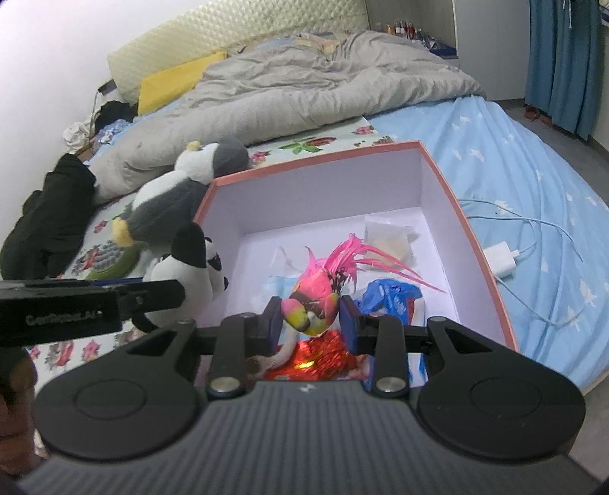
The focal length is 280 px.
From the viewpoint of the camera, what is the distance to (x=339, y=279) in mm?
157

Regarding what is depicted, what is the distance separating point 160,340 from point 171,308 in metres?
0.10

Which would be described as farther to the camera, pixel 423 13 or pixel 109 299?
pixel 423 13

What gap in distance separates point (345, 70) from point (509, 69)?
1.59 metres

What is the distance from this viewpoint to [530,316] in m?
0.24

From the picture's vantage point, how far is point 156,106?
4.691 feet

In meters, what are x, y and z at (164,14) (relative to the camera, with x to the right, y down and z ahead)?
(-1.002, -1.519, 1.292)

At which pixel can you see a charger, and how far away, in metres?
[501,259], 0.299 metres

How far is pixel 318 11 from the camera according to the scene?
55.49 inches

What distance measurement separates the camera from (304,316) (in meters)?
0.14

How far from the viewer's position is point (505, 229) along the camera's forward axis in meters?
0.35

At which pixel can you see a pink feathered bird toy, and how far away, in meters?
(316, 295), 0.144 meters

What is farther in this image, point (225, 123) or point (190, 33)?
point (190, 33)

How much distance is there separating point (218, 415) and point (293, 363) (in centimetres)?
26.2

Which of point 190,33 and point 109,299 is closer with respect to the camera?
point 109,299

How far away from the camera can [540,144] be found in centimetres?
47.1

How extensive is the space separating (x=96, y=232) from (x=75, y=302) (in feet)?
2.46

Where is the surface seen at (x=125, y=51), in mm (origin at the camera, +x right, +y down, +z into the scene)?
(-1312, -1305, 1354)

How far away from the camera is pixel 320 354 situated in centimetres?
28.2
